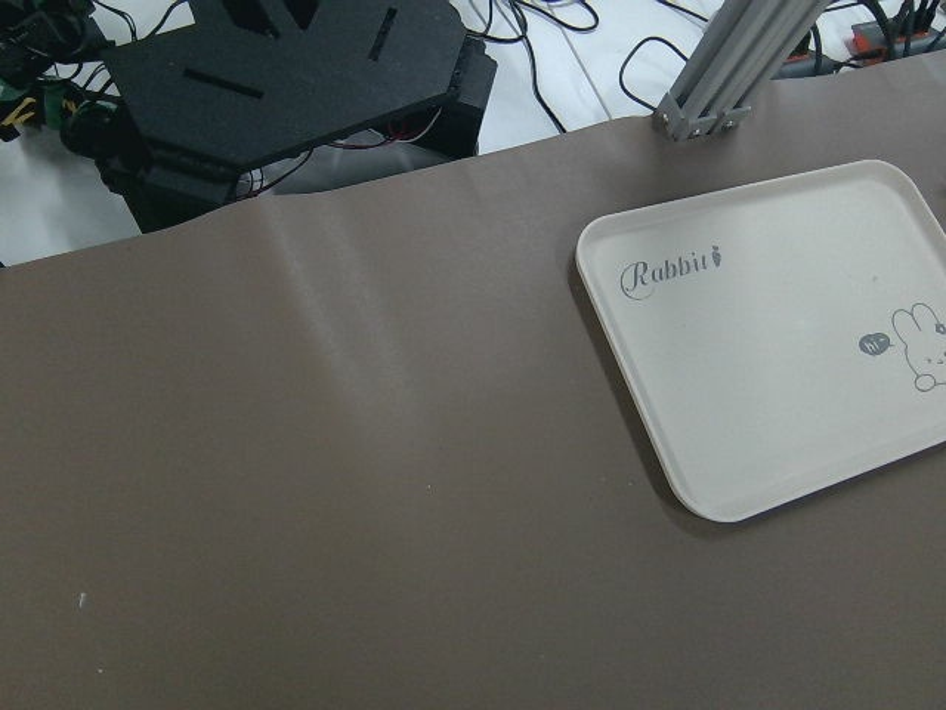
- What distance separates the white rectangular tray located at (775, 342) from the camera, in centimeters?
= 48.4
